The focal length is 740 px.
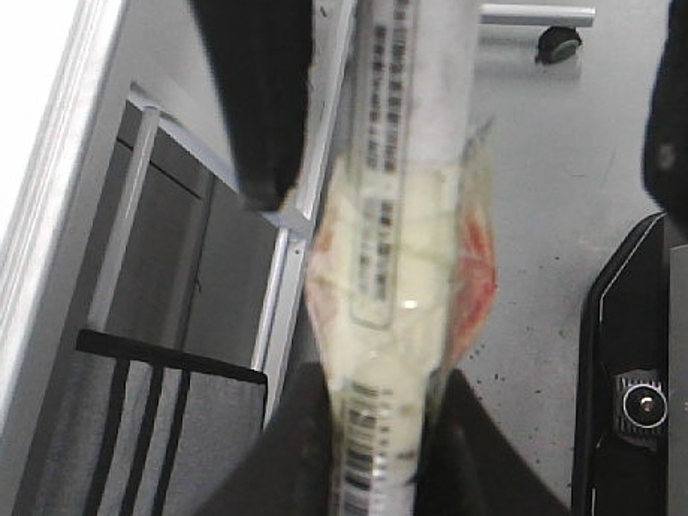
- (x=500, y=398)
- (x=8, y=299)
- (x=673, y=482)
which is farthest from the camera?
(x=500, y=398)

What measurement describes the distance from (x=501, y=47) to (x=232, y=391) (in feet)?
2.608

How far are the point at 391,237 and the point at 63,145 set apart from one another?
0.261 meters

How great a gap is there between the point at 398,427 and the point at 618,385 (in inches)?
32.17

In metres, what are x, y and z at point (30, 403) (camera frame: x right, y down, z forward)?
(-0.128, 0.059, 0.318)

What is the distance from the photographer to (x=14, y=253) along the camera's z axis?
301 millimetres

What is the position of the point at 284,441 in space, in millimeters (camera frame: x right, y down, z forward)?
(-7, 22, 89)

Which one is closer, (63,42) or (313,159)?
(63,42)

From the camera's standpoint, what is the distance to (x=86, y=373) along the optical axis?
16.10 inches

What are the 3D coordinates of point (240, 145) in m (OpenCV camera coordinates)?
(-0.012, -0.013, 0.083)

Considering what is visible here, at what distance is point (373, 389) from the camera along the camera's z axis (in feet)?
0.299

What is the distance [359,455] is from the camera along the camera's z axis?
9.5 cm

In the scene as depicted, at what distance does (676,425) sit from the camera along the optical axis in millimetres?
785

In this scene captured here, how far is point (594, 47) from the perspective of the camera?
1.113 metres

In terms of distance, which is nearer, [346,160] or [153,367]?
[346,160]

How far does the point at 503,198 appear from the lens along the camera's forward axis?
1.096 meters

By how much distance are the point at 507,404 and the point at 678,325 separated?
280 mm

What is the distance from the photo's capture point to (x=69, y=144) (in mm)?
312

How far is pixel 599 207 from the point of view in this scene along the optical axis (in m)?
1.056

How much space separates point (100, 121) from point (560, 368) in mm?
820

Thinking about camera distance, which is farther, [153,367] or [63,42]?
[153,367]

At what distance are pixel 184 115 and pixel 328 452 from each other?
397 mm

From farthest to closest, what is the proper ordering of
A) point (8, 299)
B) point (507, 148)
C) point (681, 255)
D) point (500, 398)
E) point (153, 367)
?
point (507, 148), point (500, 398), point (681, 255), point (153, 367), point (8, 299)
